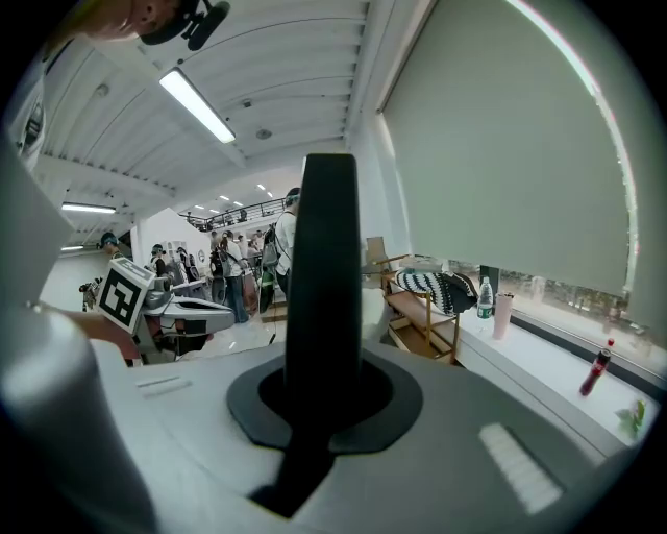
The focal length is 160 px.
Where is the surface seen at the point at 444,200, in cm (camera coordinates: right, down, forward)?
(87.5, -47.7, 103.6)

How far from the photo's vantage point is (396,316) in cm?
166.1

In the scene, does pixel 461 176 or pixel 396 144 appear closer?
pixel 461 176

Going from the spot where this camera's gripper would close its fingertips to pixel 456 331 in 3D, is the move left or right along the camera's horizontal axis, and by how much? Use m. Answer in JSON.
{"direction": "right", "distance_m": 0.824}

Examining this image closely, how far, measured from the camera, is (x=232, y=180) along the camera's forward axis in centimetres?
257.6

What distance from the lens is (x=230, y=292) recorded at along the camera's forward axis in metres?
2.325

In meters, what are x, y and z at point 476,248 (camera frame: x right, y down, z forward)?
(0.954, -0.085, 0.825)

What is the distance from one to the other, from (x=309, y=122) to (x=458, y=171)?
222.0 cm

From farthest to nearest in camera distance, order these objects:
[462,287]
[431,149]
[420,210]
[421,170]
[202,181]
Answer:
[202,181]
[420,210]
[421,170]
[431,149]
[462,287]

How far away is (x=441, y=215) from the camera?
1118 millimetres

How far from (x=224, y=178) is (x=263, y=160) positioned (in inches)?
34.70

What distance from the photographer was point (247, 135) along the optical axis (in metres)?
1.838

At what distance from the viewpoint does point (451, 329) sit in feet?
2.992

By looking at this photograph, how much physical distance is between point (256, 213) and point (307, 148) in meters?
3.138

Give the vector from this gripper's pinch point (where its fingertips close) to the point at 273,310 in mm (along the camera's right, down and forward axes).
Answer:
(-1010, 784, 2431)

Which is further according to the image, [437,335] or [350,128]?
[350,128]

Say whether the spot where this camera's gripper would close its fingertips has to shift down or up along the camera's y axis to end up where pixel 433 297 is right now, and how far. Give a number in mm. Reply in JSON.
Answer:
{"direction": "down", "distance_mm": 146}

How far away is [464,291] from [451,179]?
785mm

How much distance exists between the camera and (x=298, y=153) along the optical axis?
2533 mm

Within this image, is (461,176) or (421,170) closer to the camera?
(461,176)

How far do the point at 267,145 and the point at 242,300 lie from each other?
2.748 m

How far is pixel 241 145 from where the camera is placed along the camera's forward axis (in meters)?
2.039

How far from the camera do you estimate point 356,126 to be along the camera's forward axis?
1.894 meters

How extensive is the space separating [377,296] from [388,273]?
255 millimetres

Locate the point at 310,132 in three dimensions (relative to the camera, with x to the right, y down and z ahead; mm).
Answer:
(-381, -2150, 2184)

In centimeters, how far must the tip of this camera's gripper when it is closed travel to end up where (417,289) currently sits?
87.7

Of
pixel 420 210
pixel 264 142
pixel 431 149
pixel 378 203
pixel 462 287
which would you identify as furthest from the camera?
pixel 264 142
